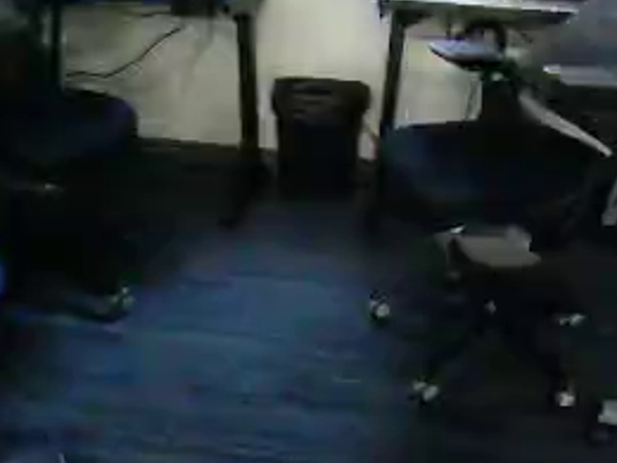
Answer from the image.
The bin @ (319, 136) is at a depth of 2.33 m.
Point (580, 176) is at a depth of 1.27 m.
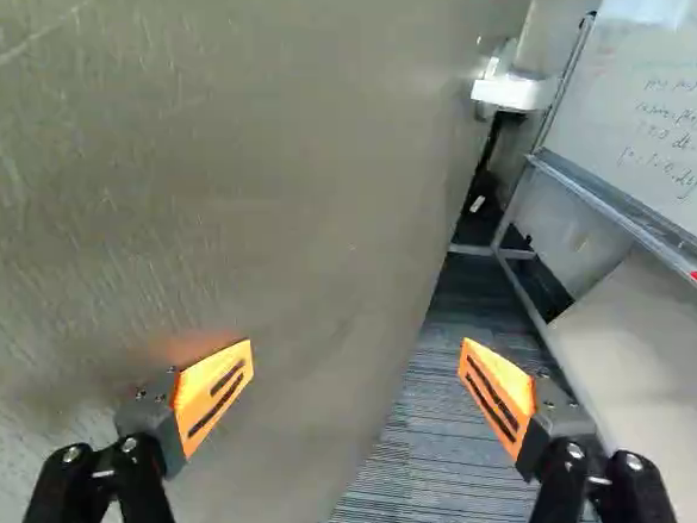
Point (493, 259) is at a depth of 1.86 m.
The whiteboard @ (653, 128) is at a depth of 0.86 m.
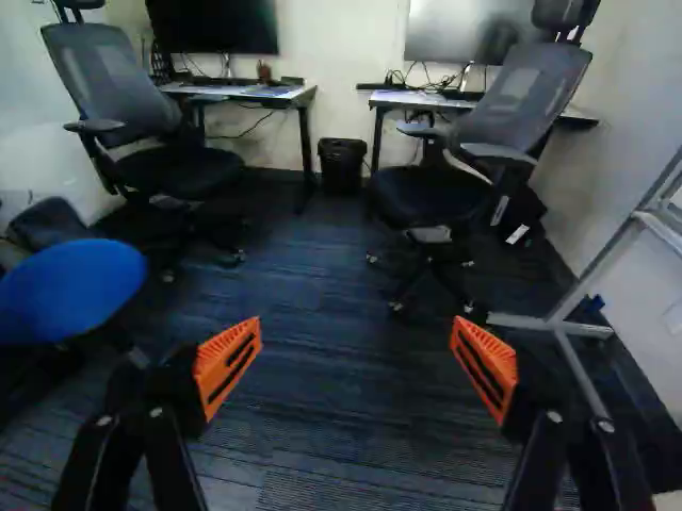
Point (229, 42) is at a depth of 1.65 m.
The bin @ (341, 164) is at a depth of 1.95 m.
